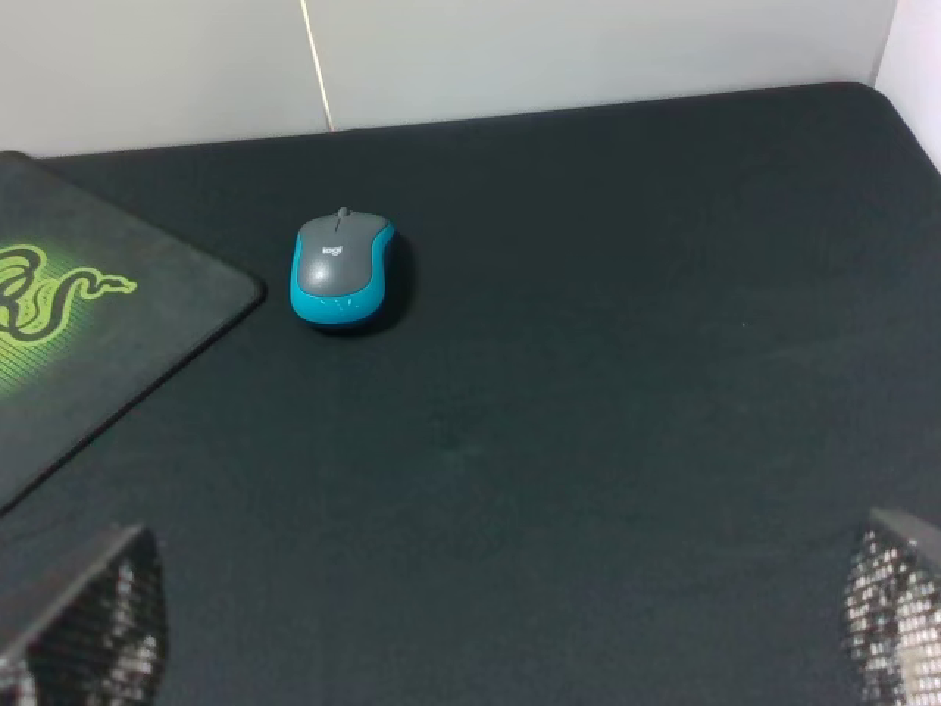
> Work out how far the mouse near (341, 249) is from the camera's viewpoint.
In camera coordinates, the mouse near (341, 249) has a depth of 50.2 cm.
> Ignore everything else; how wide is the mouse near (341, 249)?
Measured across, the mouse near (341, 249) comes to 5.5 cm.
